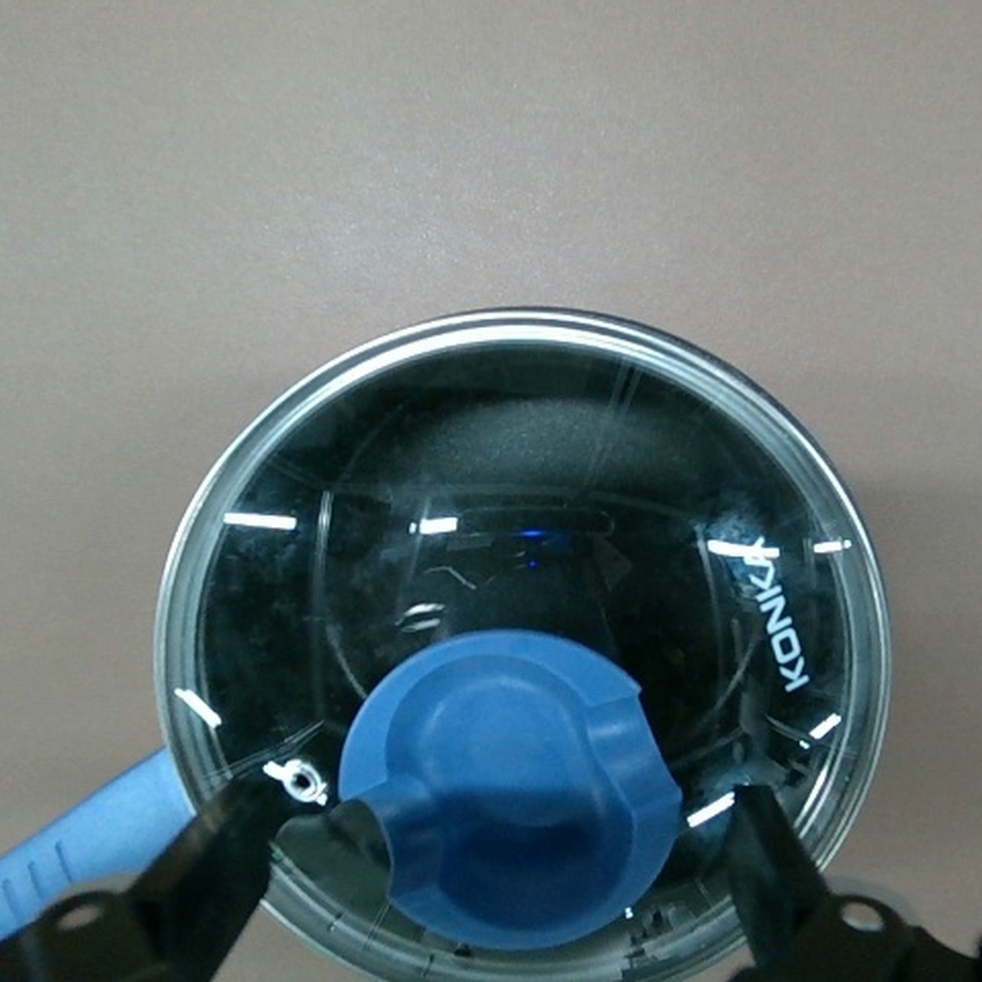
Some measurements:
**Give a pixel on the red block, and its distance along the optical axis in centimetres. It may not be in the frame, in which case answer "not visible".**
not visible

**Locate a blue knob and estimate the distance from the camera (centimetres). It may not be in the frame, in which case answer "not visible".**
column 500, row 788, 14.2 cm

